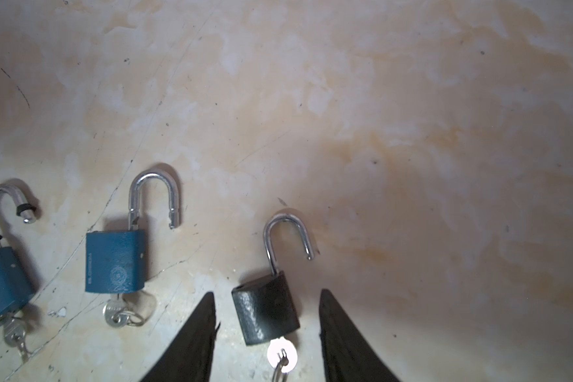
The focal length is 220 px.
> Tell me the gap between the fingertips and the key at pixel (281, 354).
Around 5.5cm
> In the wrist camera image, what side-to-side and up-down translation aligns the tool tip with the black padlock at pixel (264, 310)?
0.1cm right; 2.4cm down
> How much more must the gripper move forward for its fingers to be level with the black padlock at pixel (264, 310)?
Around 1.5cm
